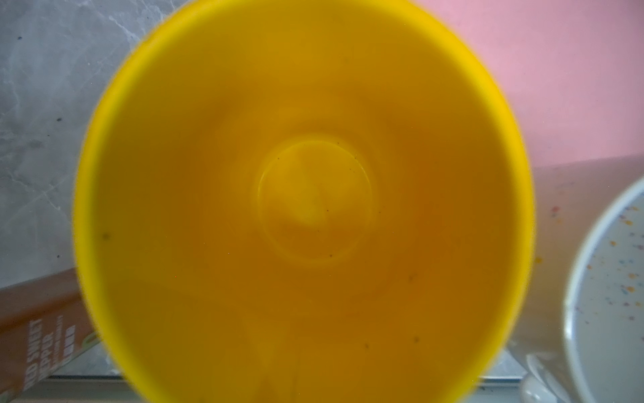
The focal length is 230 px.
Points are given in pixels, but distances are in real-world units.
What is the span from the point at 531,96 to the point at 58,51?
34.8 cm

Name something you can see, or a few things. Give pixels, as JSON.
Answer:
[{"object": "yellow mug", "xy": [303, 195]}]

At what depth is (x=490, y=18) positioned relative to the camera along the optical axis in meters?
0.15

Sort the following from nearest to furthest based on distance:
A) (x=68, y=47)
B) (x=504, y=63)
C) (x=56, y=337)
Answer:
(x=56, y=337) < (x=504, y=63) < (x=68, y=47)

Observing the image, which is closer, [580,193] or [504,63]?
[580,193]

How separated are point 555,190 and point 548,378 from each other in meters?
0.06

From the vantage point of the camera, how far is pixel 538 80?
0.15 metres

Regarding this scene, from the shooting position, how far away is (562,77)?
150mm

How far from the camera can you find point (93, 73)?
0.569ft

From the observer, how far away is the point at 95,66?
173 millimetres

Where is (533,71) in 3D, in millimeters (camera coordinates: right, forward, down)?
(147, 152, -79)

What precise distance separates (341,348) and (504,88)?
0.609 ft

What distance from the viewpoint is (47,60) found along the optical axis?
0.18 metres

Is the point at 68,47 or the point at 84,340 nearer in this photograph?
the point at 84,340

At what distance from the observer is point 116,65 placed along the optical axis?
172 mm

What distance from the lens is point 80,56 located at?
0.17 meters

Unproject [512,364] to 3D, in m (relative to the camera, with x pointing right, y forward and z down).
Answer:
(0.139, 0.158, 0.109)
